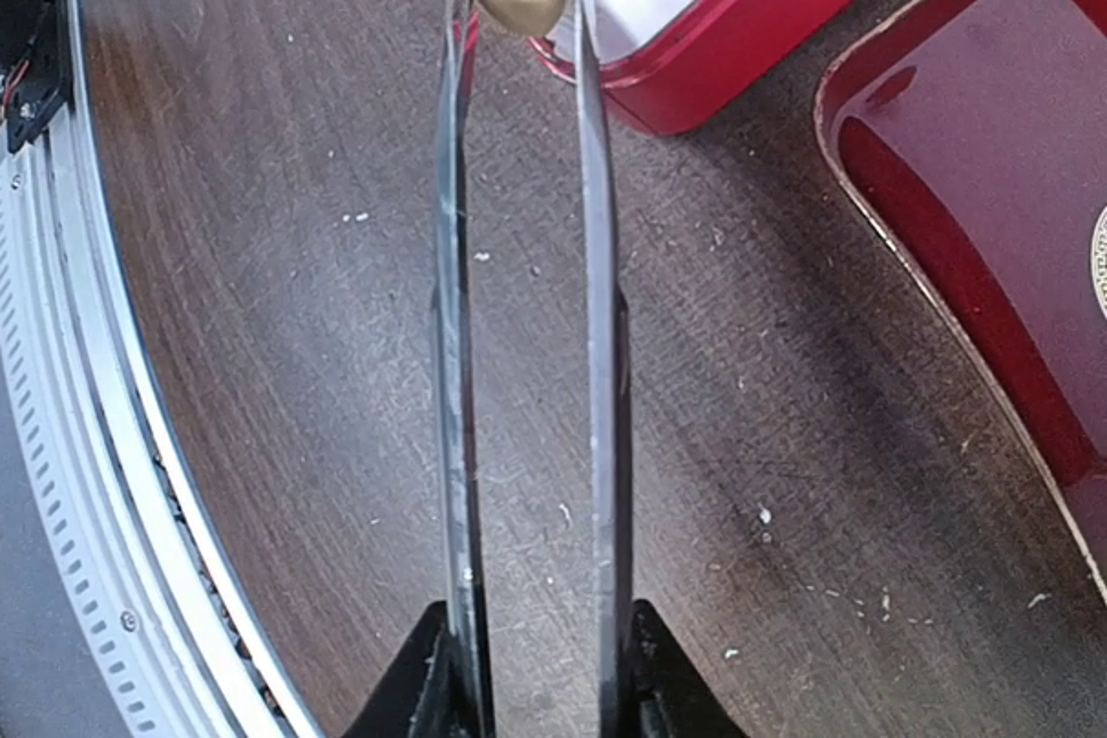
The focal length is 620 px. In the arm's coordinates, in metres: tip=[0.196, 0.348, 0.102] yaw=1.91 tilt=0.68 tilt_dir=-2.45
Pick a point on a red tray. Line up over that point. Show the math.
Red tray: pixel (963, 117)
Where the gripper would land: (620, 537)
Error right in the image ≈ 0.124 m
Error up in the image ≈ 0.123 m
Image right, in the arm's axes = (cos(yaw), sin(yaw)) = (cos(1.91), sin(1.91)) = (-0.333, 0.943)
Image up, in the arm's axes = (-sin(yaw), cos(yaw)) = (-0.943, -0.333)
Move = error right * image right + error up * image up = 0.124 * (-0.333, 0.943) + 0.123 * (-0.943, -0.333) = (-0.157, 0.076) m
Goal = tip + move = (0.196, 0.348) + (-0.157, 0.076) = (0.039, 0.424) m
Distance to move = sqrt((-0.157)^2 + 0.076^2) = 0.174 m
Lined up already (within 0.02 m)? 0.174 >= 0.02, so no
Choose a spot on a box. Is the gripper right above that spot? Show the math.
Box: pixel (744, 8)
Where the gripper would land: (620, 537)
Error right in the image ≈ 0.047 m
Error up in the image ≈ 0.129 m
Image right, in the arm's axes = (cos(yaw), sin(yaw)) = (cos(1.91), sin(1.91)) = (-0.333, 0.943)
Image up, in the arm's axes = (-sin(yaw), cos(yaw)) = (-0.943, -0.333)
Move = error right * image right + error up * image up = 0.047 * (-0.333, 0.943) + 0.129 * (-0.943, -0.333) = (-0.137, 0.001) m
Goal = tip + move = (0.196, 0.348) + (-0.137, 0.001) = (0.059, 0.349) m
Distance to move = sqrt((-0.137)^2 + 0.001^2) = 0.137 m
Lined up (within 0.02 m)? 0.137 >= 0.02, so no
